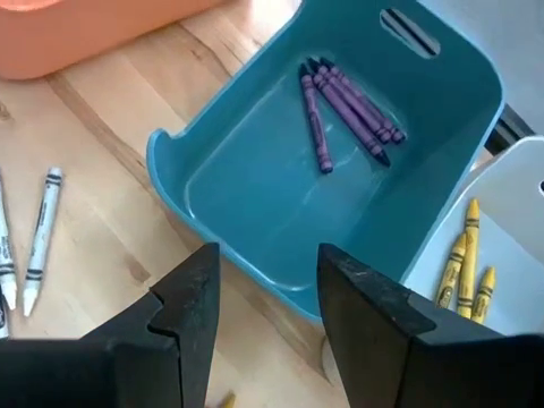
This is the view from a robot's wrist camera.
Operator: In this image, how far are the gripper's fingertips from the pale bin at (527, 227)? Reply in plain English.
Robot: About 25.9 cm straight-line.
Operator: In this image, how far are the gripper's fingertips from the teal bin at (336, 170)? Reply in plain English.
Robot: About 18.1 cm straight-line.
